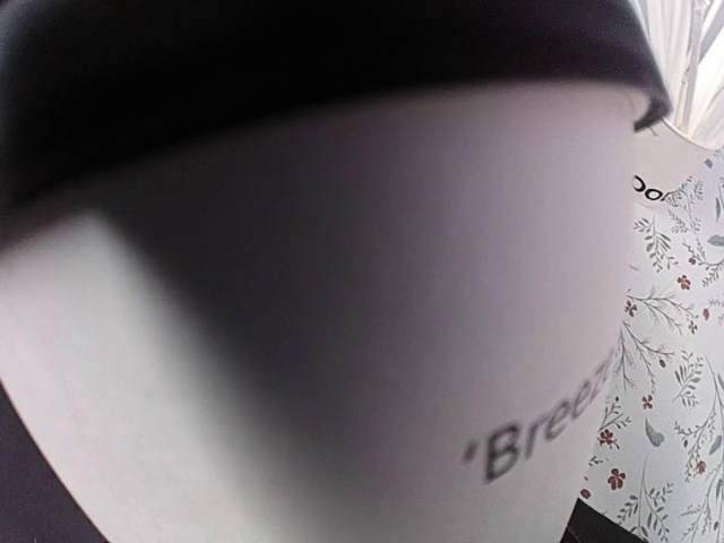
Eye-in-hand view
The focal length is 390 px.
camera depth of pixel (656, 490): 211 millimeters
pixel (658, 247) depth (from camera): 303 millimeters
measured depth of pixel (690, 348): 256 millimeters
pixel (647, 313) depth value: 277 millimeters
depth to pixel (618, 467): 226 millimeters
